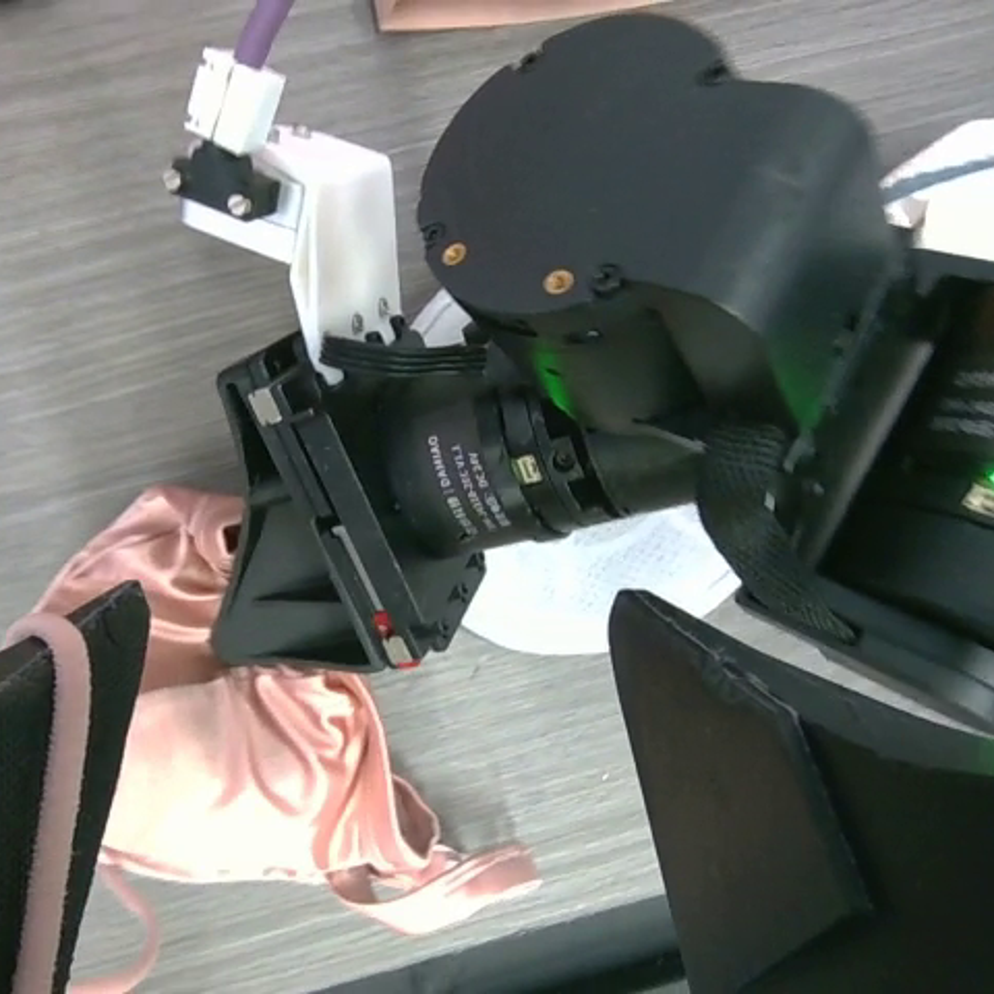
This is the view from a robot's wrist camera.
Tell me if the tool tip is pointed at the strap at pixel (742, 477) with no more than 1 in of miss. Answer yes or no.
no
What distance along the pointing axis separates the jaws from the strap at pixel (742, 477)?
approx. 0.7 in
Ignoring left-right and up-down, how far ahead of the fingers along the gripper's pointing direction is the pink bra?
approx. 0.9 in
Exercise: find the lateral displacement from the fingertips to the pink bra.
left 1.9 in
